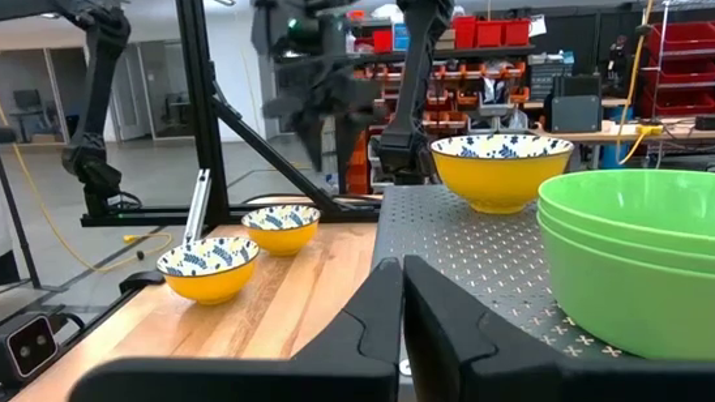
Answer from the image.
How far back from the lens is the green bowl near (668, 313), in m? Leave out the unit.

0.159

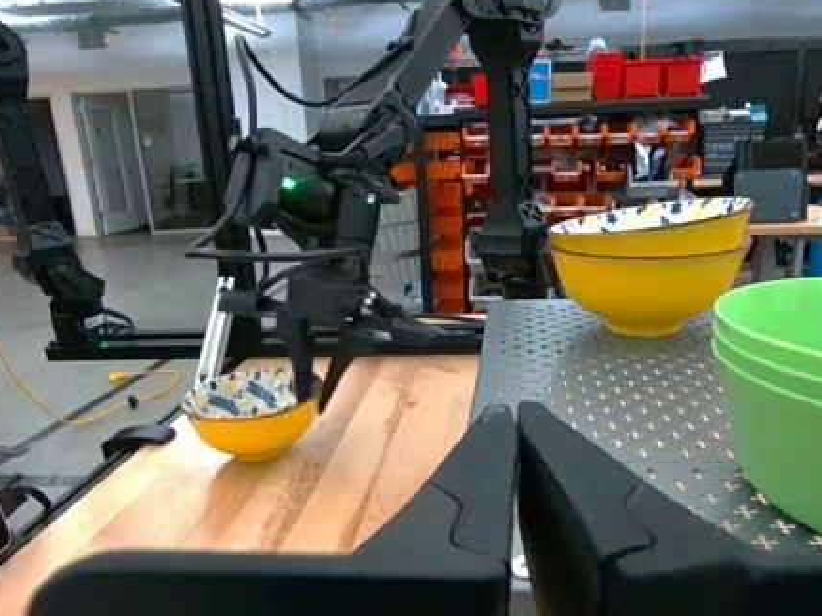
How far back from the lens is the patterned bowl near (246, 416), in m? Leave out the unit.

0.503

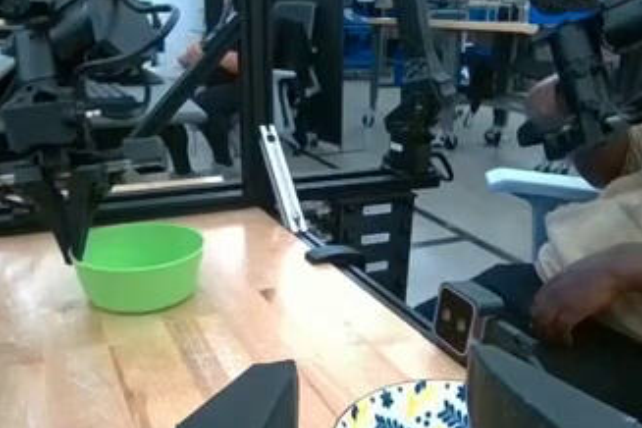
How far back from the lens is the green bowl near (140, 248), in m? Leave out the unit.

0.605

